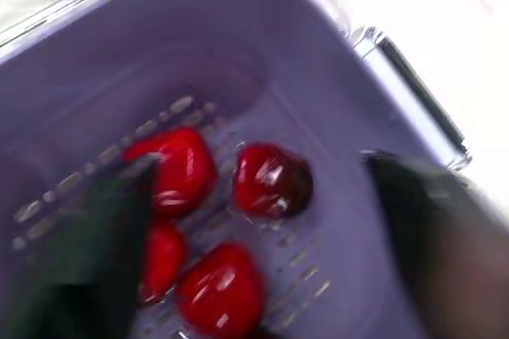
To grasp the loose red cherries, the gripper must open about 3.2 centimeters.
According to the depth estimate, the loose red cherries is 13.7 centimeters from the camera.
